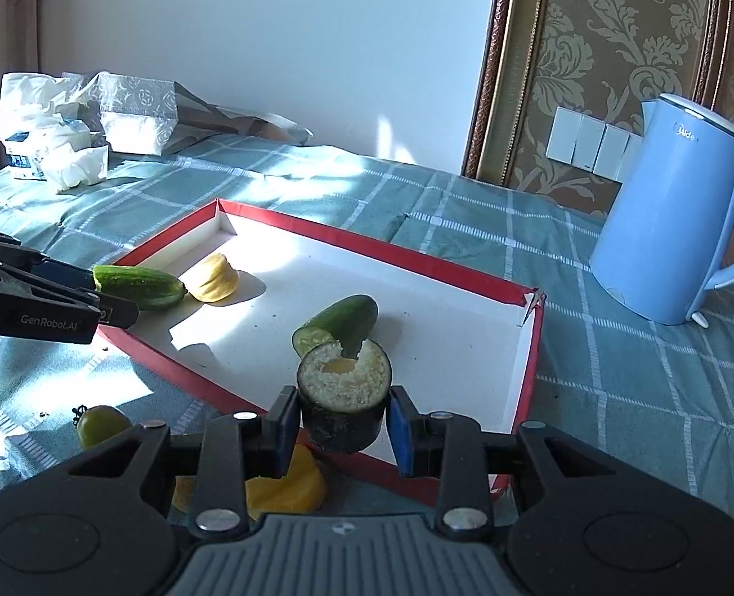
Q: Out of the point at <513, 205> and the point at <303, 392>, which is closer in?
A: the point at <303, 392>
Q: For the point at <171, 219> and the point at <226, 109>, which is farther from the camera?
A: the point at <226, 109>
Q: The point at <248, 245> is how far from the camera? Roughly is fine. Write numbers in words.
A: thirty-nine centimetres
